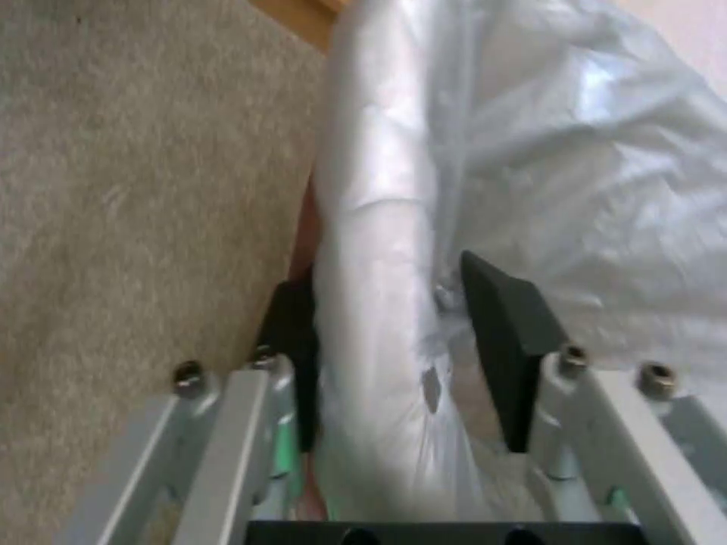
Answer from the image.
Which is nearer in depth, point <94, 242> or point <160, 63>?
Comparing point <94, 242> and point <160, 63>, the smaller distance from the camera belongs to point <94, 242>.

what depth is point <38, 254> at
Seen from the camera, point <38, 254> lies at a depth of 282 mm.

Could you estimate how far point <285, 195> is from the camera?
The estimated depth of point <285, 195> from the camera is 367 mm.

Please report the distance between the lens and point <52, 164>.
Judging by eye, point <52, 164> is 300 mm from the camera.

Work out how far point <160, 63> is from point <38, 254>.
The distance from point <160, 63> to point <38, 254> is 167 mm.

